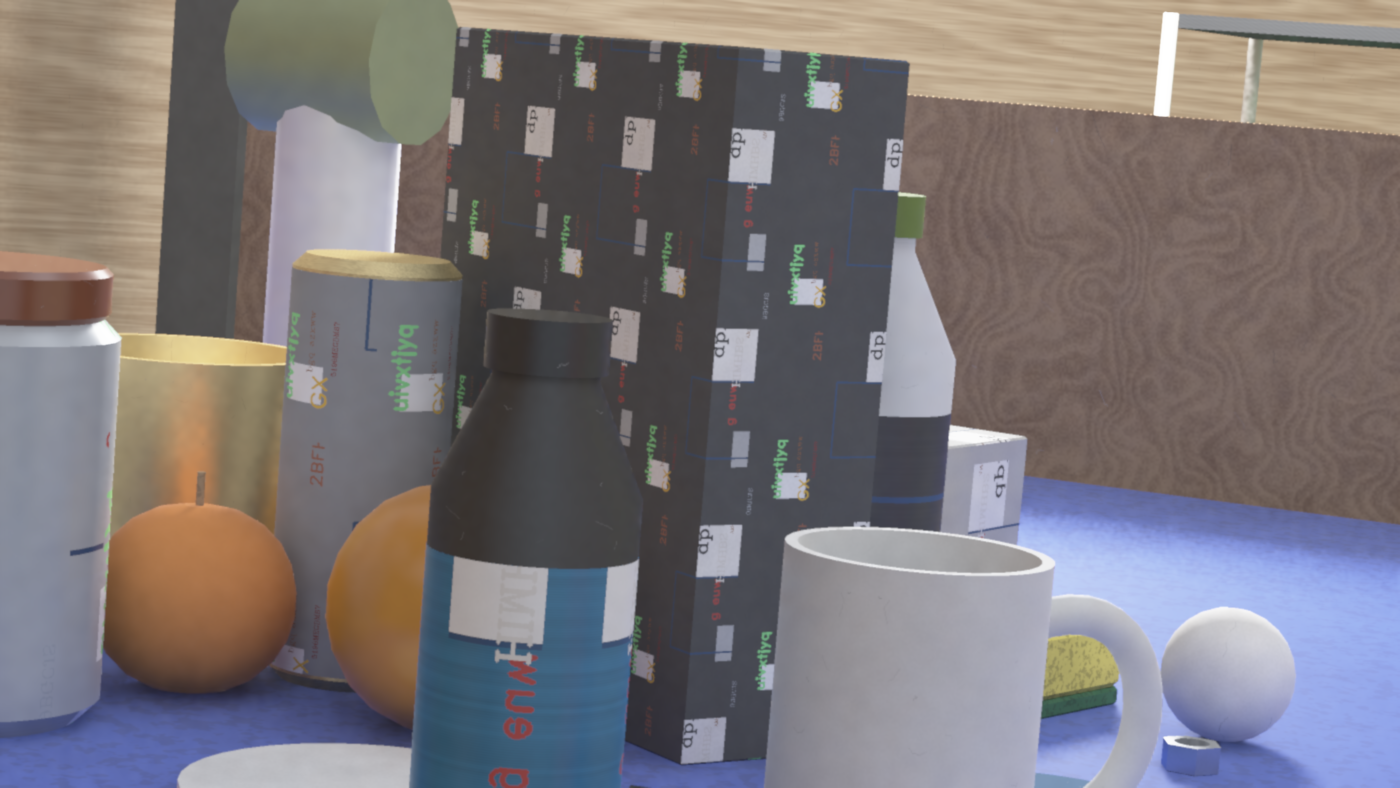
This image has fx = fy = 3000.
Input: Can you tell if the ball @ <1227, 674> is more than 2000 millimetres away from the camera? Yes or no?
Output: No.
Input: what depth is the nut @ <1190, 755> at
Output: 907 millimetres.
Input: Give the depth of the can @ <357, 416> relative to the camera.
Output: 915 millimetres.
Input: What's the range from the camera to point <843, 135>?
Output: 868 millimetres.
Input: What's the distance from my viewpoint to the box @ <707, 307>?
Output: 856 millimetres.
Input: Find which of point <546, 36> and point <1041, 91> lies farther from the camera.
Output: Point <1041, 91>.
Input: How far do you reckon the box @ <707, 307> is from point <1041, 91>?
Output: 3256 millimetres.
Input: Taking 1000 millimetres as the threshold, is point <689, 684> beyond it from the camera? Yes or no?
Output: No.
